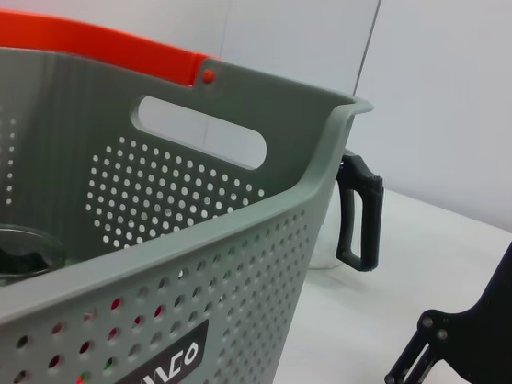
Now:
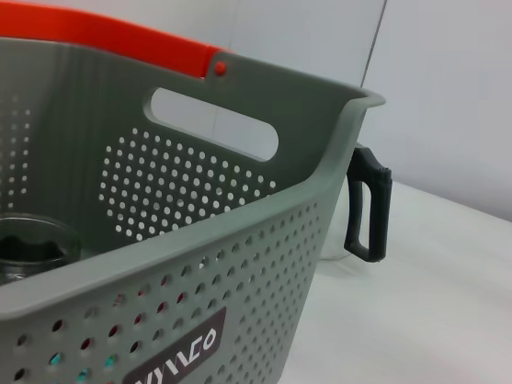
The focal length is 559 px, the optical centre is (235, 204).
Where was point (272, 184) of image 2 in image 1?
[261, 192]
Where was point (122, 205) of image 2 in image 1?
[110, 215]
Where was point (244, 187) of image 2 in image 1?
[233, 196]
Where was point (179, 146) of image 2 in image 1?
[167, 155]
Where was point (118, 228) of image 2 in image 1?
[105, 238]
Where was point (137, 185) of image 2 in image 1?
[124, 194]
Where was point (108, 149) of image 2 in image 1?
[95, 158]
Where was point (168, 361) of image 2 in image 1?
[146, 377]
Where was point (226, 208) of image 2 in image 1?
[214, 217]
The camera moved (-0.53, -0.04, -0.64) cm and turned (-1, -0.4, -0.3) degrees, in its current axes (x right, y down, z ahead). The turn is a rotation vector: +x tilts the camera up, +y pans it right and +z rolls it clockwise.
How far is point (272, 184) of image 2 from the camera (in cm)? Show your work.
Match in image 1: (261, 192)
Lens distortion: small
With the camera's turn undone = (261, 192) rotated by (1, 0.4, 0.3) degrees = (265, 182)
Disparity in x = 265 − 272 = -7 px, too small to triangulate
Estimated depth ≈ 37.5 cm
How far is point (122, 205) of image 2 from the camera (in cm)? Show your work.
Match in image 1: (110, 215)
Lens distortion: small
With the camera's turn undone = (110, 215) rotated by (1, 0.4, 0.3) degrees = (114, 205)
Disparity in x = 114 − 122 = -8 px, too small to triangulate
Estimated depth ≈ 44.6 cm
